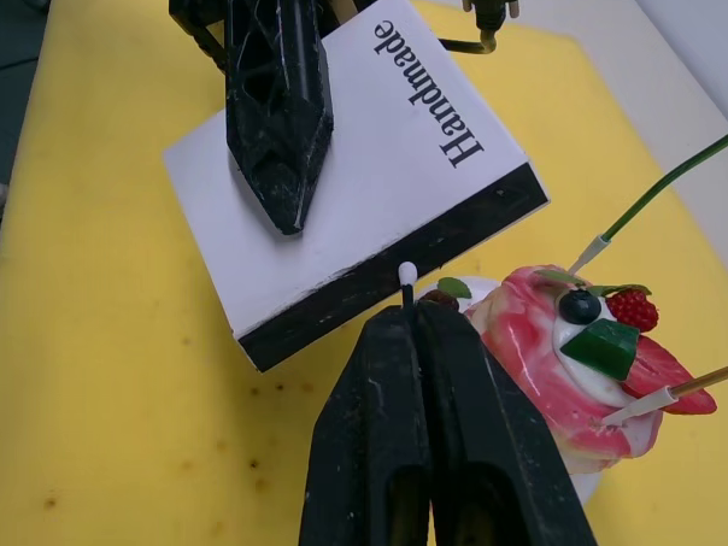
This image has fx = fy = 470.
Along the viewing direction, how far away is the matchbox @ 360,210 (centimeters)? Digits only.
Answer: 11.8
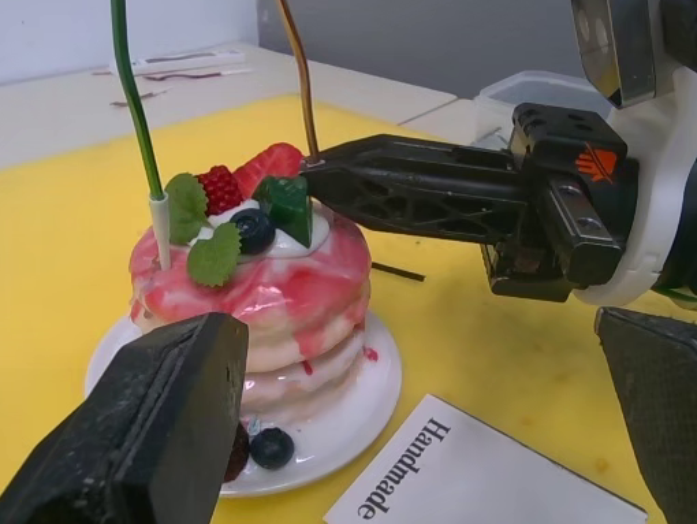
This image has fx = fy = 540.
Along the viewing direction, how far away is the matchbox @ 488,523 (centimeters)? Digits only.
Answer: 17.1
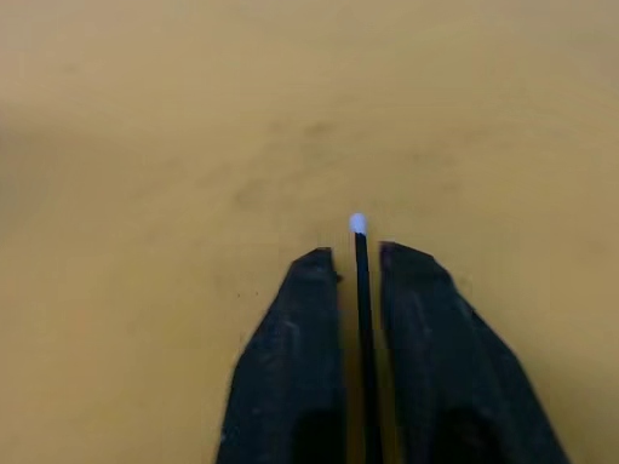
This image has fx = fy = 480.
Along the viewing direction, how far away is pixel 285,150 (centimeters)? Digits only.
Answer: 14.1
